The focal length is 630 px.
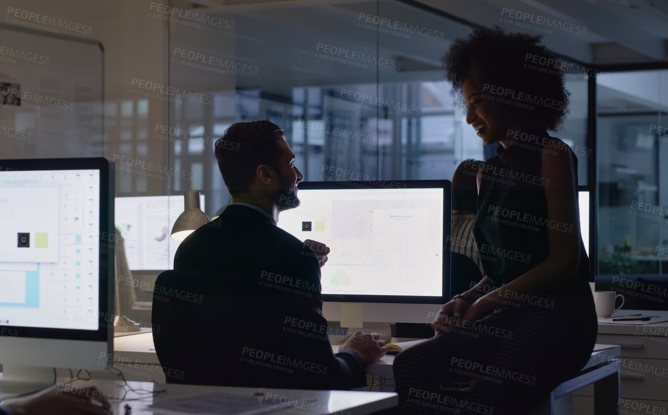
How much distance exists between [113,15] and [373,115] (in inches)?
85.5

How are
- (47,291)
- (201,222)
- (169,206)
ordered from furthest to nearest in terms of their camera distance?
(169,206) > (201,222) > (47,291)

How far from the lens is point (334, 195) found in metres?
2.08

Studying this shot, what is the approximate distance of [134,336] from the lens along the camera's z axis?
7.70 feet

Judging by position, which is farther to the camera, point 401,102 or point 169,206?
point 401,102

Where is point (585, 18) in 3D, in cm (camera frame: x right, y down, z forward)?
(232, -175, 586)

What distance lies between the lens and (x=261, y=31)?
4.70 m

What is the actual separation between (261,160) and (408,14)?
3.70 metres

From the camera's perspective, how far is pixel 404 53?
5.63 m

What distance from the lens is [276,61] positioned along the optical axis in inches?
193

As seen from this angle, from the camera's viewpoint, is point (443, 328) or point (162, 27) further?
point (162, 27)

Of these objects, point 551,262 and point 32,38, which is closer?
point 551,262

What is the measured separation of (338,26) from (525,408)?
3.71 m

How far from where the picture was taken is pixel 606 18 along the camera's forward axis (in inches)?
235

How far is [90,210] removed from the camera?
124 cm

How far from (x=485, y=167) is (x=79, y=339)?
1206 millimetres

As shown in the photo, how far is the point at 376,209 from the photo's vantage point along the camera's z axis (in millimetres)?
2035

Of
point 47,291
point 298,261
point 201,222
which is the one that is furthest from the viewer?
point 201,222

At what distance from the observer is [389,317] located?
2016mm

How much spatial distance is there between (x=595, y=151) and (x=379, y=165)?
3.06 meters

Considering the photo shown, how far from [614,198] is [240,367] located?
656 centimetres

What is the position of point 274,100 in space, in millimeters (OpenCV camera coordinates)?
(-482, -875, 5156)

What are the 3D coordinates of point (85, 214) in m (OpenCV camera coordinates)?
(-0.49, 0.01, 1.24)
